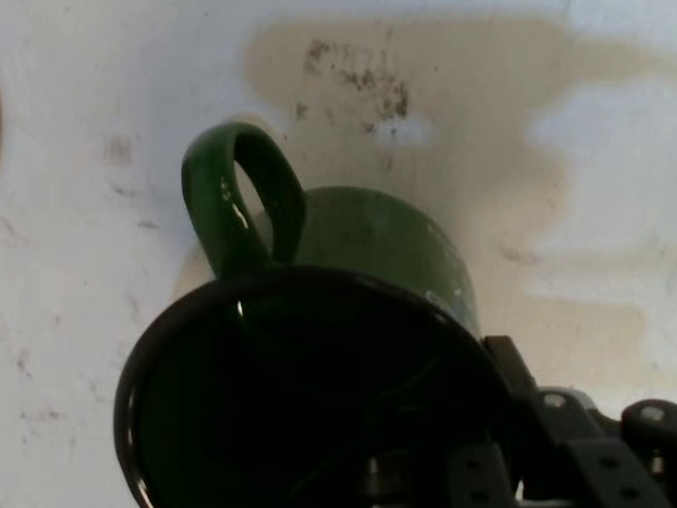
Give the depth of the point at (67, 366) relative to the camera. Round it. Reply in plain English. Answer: The distance between the lens and the point at (67, 366) is 28 centimeters.
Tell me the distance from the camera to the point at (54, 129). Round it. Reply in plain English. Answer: Relative to the camera, the point at (54, 129) sits at a depth of 25 centimeters.
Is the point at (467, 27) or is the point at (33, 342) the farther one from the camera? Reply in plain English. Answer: Between the point at (467, 27) and the point at (33, 342), the more distant from the lens is the point at (33, 342).
